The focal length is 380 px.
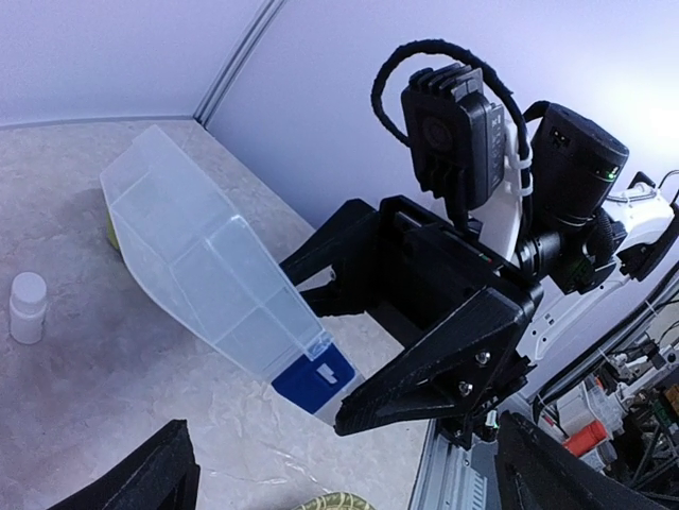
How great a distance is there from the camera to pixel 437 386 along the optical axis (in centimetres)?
15.9

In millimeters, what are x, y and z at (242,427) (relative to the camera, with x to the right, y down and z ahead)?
(-92, 161, 320)

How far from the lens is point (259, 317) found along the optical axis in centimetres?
8.0

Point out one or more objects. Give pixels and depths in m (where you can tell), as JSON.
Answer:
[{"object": "blue latch", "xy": [313, 377], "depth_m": 0.101}, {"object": "lime-green bowl", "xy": [109, 228]}, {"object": "small white bottle", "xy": [27, 306], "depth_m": 0.206}]

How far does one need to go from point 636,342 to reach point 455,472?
51.5 centimetres

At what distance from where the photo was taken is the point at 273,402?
0.366 metres

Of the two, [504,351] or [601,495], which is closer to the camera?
[601,495]

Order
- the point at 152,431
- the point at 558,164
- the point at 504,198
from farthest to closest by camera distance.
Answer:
the point at 152,431 → the point at 558,164 → the point at 504,198

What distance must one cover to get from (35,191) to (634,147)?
954 millimetres

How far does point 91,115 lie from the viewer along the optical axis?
0.521 meters

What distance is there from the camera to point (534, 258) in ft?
0.665

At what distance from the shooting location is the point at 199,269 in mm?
68

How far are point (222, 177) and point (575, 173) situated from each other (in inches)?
23.02

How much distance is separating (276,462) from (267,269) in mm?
306

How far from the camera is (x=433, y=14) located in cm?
59.9

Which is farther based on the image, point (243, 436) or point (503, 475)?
point (243, 436)

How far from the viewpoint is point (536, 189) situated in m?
0.198

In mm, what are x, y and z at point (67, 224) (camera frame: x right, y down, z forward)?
(-304, -35, 340)
